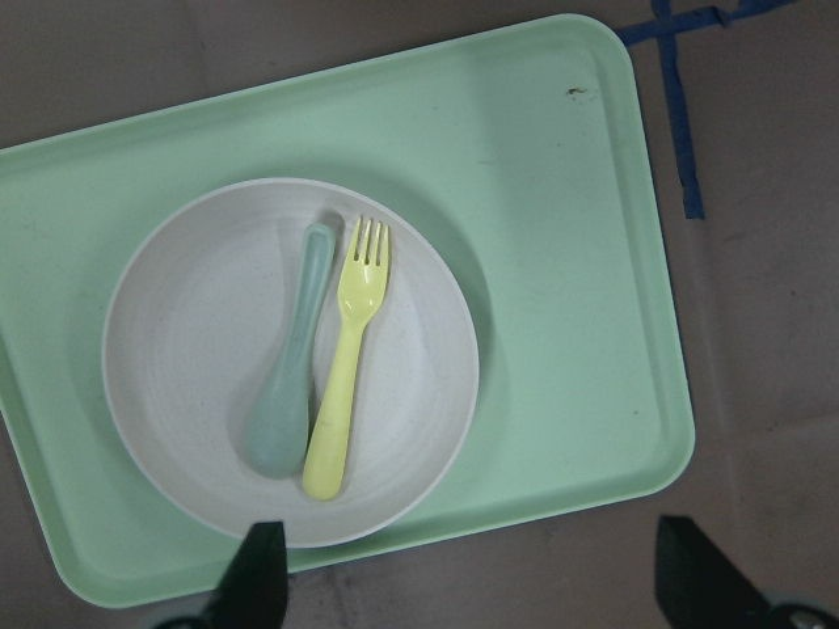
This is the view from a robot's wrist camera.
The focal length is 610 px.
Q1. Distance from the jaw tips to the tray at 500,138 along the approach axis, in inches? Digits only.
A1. 6.9

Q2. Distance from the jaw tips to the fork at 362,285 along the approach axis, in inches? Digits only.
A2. 6.5

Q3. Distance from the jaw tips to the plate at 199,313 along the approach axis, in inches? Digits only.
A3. 6.7

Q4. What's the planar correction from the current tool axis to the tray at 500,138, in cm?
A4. right by 2.8, then up by 13.2

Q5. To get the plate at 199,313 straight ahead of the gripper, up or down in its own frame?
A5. up

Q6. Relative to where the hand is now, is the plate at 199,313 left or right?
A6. left

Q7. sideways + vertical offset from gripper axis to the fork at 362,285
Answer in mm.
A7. left by 44, then up by 55

